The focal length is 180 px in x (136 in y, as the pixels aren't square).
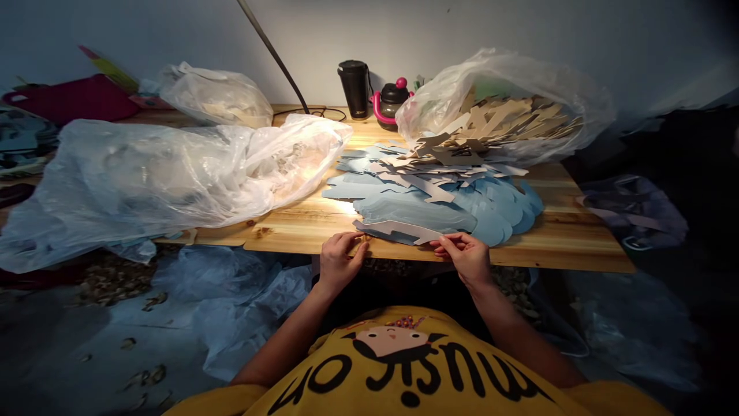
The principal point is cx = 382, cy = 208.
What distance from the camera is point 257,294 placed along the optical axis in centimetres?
82.5

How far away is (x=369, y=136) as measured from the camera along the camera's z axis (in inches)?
24.78

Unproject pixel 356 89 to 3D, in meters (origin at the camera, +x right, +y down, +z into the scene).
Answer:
(-0.083, -0.500, 0.576)

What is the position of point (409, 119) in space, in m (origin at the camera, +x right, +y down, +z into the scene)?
(0.083, -0.355, 0.548)

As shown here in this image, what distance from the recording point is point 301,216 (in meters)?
0.415

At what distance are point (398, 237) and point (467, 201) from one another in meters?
0.179

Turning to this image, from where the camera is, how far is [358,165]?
18.73 inches

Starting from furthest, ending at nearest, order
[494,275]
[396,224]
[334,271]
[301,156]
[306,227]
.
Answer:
[494,275]
[301,156]
[306,227]
[396,224]
[334,271]

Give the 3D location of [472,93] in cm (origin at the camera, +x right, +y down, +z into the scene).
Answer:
(23.5, -39.7, 47.3)

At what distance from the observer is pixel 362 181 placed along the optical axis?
437mm

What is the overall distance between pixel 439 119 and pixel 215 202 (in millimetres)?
598

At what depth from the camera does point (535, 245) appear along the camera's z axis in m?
0.384

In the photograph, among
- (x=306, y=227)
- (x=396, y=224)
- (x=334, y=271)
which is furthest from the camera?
(x=306, y=227)

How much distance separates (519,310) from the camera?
2.185 feet

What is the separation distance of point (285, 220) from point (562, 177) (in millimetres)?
741

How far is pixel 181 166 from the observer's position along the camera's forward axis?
33.8 cm

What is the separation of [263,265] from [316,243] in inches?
24.81

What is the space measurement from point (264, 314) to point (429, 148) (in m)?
1.061

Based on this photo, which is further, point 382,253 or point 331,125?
point 331,125

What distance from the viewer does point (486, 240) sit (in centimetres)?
36.6

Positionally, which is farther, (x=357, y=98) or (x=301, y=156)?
(x=357, y=98)

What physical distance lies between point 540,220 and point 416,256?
0.317 m

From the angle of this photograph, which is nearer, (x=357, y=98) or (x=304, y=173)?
(x=304, y=173)
